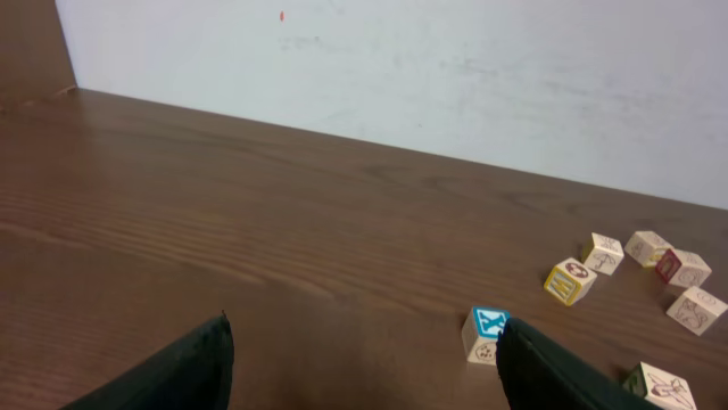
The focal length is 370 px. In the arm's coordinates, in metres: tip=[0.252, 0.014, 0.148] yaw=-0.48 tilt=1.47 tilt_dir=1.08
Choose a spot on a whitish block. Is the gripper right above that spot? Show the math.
Whitish block: pixel (696, 309)
Going straight down, the gripper lands: below the picture
Gap right in the picture: about 0.335 m
Gap up in the picture: about 0.178 m
Picture right, in the arm's axes = (cos(yaw), sin(yaw)) = (cos(-0.48), sin(-0.48)) = (0.887, -0.462)
Picture up, in the arm's axes = (-sin(yaw), cos(yaw)) = (0.462, 0.887)
Move = gap right * picture right + gap up * picture up = 0.335 * (0.887, -0.462) + 0.178 * (0.462, 0.887) = (0.379, 0.003) m
Target = tip + move = (0.252, 0.014) + (0.379, 0.003) = (0.631, 0.017) m
Length of the move = sqrt(0.379^2 + 0.003^2) = 0.379 m
Lined up (within 0.02 m)? 0.379 >= 0.02, so no
